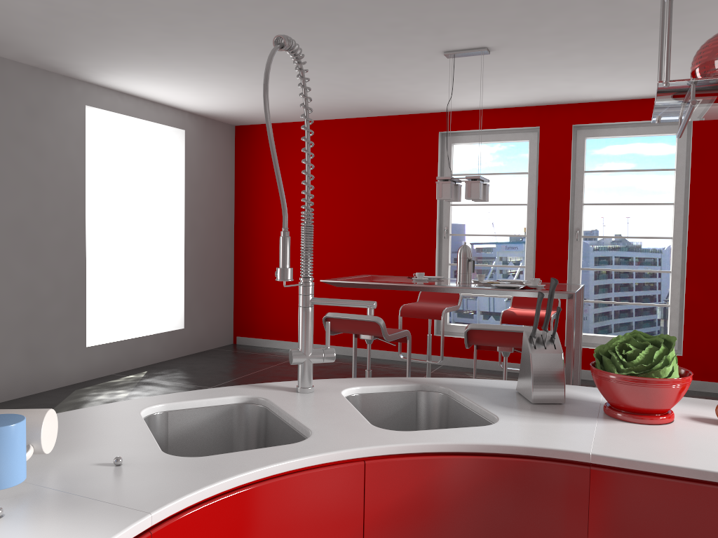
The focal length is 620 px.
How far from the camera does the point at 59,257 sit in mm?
5164

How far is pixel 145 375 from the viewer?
226 inches

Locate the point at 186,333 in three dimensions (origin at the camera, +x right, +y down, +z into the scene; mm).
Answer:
(-1853, 698, 6693)

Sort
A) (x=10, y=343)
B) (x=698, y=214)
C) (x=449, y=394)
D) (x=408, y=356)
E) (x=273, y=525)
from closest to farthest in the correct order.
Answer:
1. (x=273, y=525)
2. (x=449, y=394)
3. (x=408, y=356)
4. (x=10, y=343)
5. (x=698, y=214)

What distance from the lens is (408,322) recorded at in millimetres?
6580

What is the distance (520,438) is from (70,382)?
491 cm

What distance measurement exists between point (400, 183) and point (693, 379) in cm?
331

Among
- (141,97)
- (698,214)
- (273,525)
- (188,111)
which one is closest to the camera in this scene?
(273,525)

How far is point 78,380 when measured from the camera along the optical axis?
5395 millimetres

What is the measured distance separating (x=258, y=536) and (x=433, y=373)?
5025 mm

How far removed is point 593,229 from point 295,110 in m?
3.18

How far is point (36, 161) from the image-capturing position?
493cm

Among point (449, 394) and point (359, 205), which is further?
point (359, 205)

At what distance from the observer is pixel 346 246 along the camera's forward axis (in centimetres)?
683

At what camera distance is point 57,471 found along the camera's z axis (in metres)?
1.10

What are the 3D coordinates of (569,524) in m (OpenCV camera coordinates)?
(0.43, 0.52, 1.27)

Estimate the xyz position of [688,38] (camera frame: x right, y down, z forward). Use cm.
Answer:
(209, -146, 394)

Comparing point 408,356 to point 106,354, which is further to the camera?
point 106,354

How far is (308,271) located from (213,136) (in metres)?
5.72

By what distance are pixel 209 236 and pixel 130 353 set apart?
1.65 m

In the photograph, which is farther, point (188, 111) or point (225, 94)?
point (188, 111)

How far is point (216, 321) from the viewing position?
23.5 feet

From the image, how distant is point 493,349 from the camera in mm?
3688
